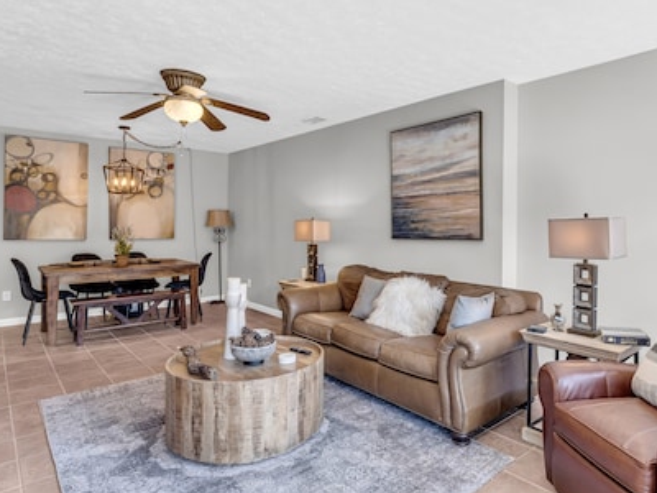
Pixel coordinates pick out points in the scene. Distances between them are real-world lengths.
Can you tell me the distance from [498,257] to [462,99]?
140 centimetres

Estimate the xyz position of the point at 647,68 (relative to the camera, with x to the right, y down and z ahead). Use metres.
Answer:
(2.15, -1.20, 2.68)

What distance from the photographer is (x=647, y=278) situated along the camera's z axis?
2732 mm

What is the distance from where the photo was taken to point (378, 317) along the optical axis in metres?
3.49

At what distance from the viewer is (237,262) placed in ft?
24.6

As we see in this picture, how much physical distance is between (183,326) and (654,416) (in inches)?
199

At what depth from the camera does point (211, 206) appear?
7.54 metres

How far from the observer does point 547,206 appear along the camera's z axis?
3306 millimetres

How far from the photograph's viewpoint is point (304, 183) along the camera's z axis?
5773 mm

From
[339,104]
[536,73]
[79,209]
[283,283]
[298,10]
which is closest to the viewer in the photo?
[298,10]

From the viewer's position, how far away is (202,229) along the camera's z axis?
7.50 m

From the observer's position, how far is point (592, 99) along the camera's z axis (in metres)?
3.00

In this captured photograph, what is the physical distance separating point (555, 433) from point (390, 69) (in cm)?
265

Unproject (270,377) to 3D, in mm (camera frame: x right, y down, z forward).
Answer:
(-292, 701, 2525)

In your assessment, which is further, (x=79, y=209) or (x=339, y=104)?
(x=79, y=209)

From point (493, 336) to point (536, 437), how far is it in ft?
2.12

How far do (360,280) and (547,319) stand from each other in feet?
5.77

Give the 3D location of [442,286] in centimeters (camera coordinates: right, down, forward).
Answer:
(92, 32, 348)

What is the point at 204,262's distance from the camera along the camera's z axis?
650 centimetres

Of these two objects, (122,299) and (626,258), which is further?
(122,299)

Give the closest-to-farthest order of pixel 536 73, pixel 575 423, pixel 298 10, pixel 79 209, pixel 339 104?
pixel 575 423 → pixel 298 10 → pixel 536 73 → pixel 339 104 → pixel 79 209

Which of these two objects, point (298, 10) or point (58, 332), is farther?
point (58, 332)

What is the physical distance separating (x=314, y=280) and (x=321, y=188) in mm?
1113
